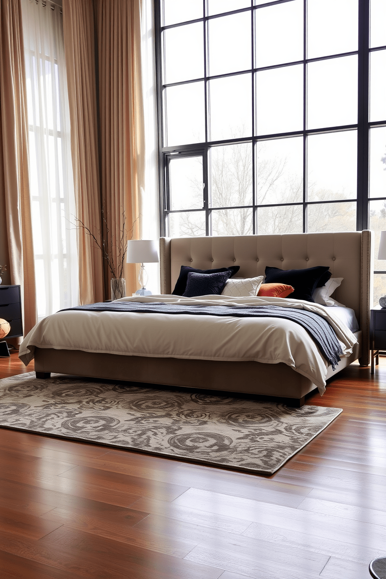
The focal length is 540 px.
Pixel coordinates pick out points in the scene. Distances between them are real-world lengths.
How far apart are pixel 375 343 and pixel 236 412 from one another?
176 centimetres

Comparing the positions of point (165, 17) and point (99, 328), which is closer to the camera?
point (99, 328)

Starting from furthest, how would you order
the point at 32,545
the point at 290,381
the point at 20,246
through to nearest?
the point at 20,246 → the point at 290,381 → the point at 32,545

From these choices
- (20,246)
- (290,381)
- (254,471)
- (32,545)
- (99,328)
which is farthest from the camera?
(20,246)

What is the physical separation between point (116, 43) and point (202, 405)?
467 cm

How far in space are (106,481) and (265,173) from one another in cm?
418

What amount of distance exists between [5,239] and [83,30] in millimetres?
2637

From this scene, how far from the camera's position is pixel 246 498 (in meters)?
2.04

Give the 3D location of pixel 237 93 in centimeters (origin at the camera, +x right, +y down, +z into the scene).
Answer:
(48, -211, 585)

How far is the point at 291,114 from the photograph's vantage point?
18.2 ft

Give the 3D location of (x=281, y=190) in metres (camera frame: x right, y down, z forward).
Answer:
(0.92, -1.03, 5.64)

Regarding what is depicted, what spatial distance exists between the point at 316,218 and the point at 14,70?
339 cm

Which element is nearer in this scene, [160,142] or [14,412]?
[14,412]

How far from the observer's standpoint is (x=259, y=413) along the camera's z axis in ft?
10.1

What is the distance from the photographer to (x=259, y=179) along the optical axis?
575cm

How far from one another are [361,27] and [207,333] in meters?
3.59

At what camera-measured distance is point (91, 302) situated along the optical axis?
6246mm

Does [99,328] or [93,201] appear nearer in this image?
[99,328]

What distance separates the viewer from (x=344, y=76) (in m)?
5.29

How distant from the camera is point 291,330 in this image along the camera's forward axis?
321 centimetres

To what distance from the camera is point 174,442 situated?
264cm

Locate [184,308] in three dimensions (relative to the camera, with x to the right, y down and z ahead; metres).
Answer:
(-0.06, 0.14, 3.99)

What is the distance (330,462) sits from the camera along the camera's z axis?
93.7 inches
